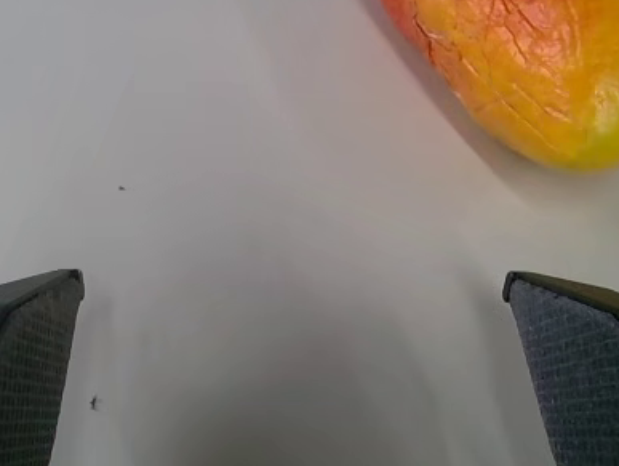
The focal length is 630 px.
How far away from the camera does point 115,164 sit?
144mm

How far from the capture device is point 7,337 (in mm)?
69

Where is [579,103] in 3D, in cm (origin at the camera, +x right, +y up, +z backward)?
(5.4, 2.6, -13.4)

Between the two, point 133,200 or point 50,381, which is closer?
point 50,381

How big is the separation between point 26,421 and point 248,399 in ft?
0.151

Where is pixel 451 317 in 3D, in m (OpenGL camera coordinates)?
(0.028, -0.017, -0.130)

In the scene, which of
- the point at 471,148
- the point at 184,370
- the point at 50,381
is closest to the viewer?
the point at 50,381

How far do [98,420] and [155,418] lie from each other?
0.39 inches

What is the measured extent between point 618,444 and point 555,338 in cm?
1.9

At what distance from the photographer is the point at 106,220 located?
0.438 ft

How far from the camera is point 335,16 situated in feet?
0.634

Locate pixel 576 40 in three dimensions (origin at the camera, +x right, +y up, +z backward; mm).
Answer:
(54, 39, -134)

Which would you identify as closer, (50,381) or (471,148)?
(50,381)

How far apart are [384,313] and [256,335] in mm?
26

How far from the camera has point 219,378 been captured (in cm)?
11.4

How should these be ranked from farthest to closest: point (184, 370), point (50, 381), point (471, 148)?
point (471, 148)
point (184, 370)
point (50, 381)

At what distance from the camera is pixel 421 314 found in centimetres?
13.0

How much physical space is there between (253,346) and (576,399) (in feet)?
0.185

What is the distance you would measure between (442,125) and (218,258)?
2.94 inches

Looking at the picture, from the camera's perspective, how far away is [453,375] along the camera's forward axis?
0.397 ft

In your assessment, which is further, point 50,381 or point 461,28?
point 461,28

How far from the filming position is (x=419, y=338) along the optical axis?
0.126m

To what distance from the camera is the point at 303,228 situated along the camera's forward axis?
0.462 feet
